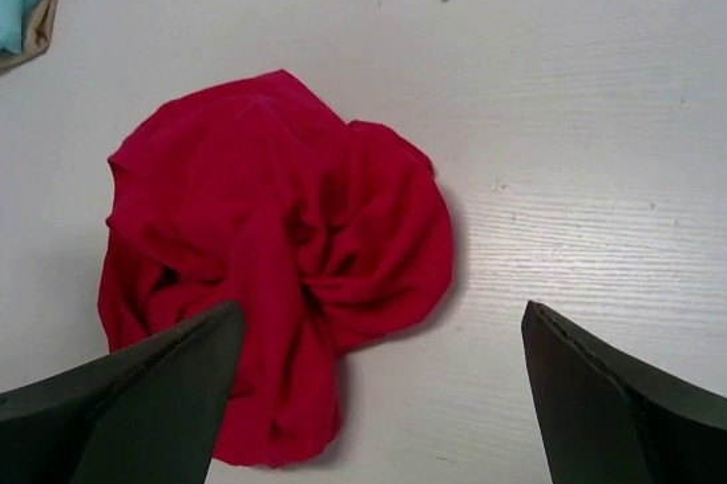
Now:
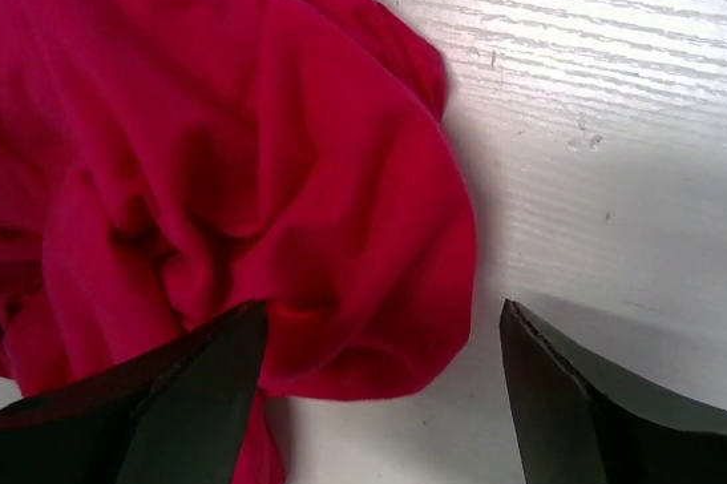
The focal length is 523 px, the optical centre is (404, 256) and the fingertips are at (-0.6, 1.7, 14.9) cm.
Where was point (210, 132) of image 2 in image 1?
[332, 175]
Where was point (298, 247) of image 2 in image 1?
[366, 225]
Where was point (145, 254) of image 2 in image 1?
[292, 235]
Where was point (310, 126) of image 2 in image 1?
[373, 176]
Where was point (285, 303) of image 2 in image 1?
[358, 257]
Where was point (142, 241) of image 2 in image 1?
[292, 228]
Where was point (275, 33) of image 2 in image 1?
[358, 142]
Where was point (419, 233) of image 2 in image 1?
[423, 218]
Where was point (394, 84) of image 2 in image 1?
[410, 158]
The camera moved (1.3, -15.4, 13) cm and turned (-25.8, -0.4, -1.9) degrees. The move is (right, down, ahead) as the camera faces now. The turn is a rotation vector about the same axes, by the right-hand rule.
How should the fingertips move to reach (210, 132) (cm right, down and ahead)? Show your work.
Match in image 1: (332, 175)
Lens distortion: small
Without the rotation = (332, 175) rotated by (25.8, 0.4, 1.9) degrees = (329, -108)
Disparity in y = -108 - 132 = -240 px
Pixels from centre = -108 - 256 = -364 px
Depth = (focal length * move down - pixels from centre * move ahead) / disparity = (523 * (-15.4) - (-364) * 13) / (-240) = (-8054.2 - (-4732)) / (-240) = -3322.2 / (-240) = 13.8 cm
Right of the camera = (x - centre x) * depth / focal length = (210 - 404) * 13.8 / 523 = -5.1 cm
Down from the camera = (y - centre y) * depth / focal length = (132 - 256) * 13.8 / 523 = -3.3 cm
Offset = (right, down, depth) - fingertips = (-5.1, -3.3, 13.8) - (-0.6, 1.7, 14.9) = (-4.5, -5.0, -1.1) cm
Between the fingers? no
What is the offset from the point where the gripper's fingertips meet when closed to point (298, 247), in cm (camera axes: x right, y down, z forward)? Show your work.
Match in image 1: (366, 225)
Lens distortion: small
Without the rotation = (366, 225) rotated by (25.8, 0.4, 1.9) degrees = (370, -38)
Disparity in y = -38 - 247 = -285 px
Pixels from centre = -38 - 256 = -294 px
Depth = (focal length * move down - pixels from centre * move ahead) / disparity = (523 * (-15.4) - (-294) * 13) / (-285) = (-8054.2 - (-3822)) / (-285) = -4232.2 / (-285) = 14.8 cm
Right of the camera = (x - centre x) * depth / focal length = (298 - 404) * 14.8 / 523 = -3.0 cm
Down from the camera = (y - centre y) * depth / focal length = (247 - 256) * 14.8 / 523 = -0.3 cm
Offset = (right, down, depth) - fingertips = (-3.0, -0.3, 14.8) - (-0.6, 1.7, 14.9) = (-2.4, -2.0, -0.1) cm
Between the fingers? maybe
